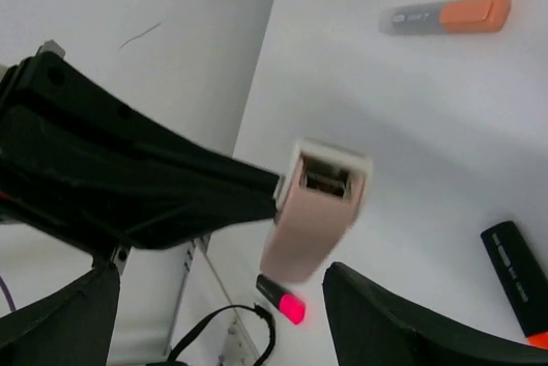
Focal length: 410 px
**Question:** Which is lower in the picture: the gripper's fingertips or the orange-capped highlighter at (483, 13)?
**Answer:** The gripper's fingertips.

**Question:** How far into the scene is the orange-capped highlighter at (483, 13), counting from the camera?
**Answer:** About 11.2 inches.

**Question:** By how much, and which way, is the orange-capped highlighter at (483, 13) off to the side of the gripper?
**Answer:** Right 7.2 inches.

